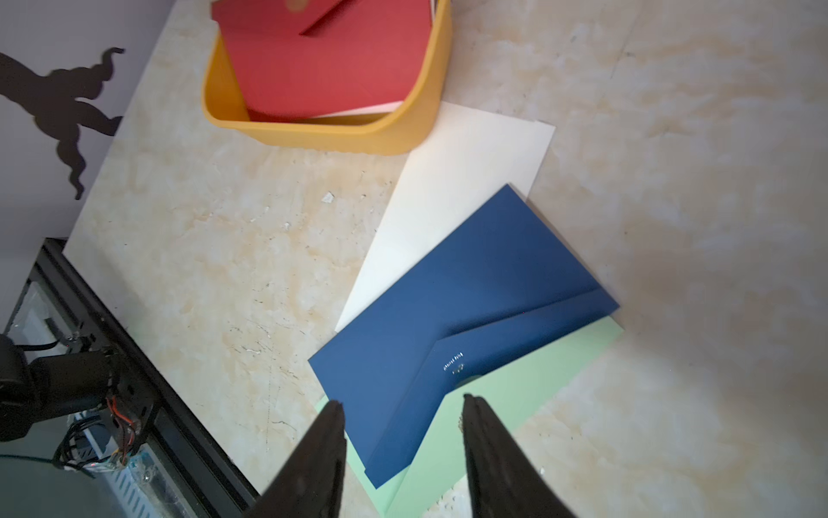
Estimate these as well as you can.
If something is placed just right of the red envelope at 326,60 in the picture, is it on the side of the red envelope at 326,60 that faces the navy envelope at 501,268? yes
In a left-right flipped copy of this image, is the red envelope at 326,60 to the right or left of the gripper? right
